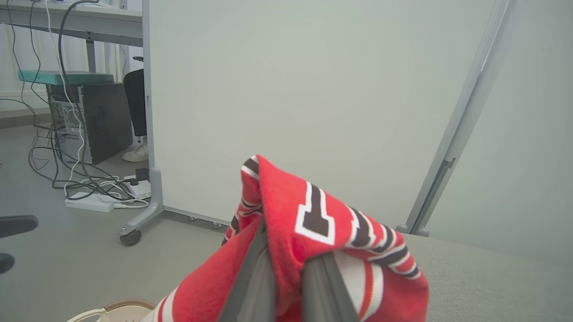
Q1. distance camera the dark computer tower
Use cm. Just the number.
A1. 133.3

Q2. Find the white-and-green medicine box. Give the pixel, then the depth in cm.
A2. Not in the image

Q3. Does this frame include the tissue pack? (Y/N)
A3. N

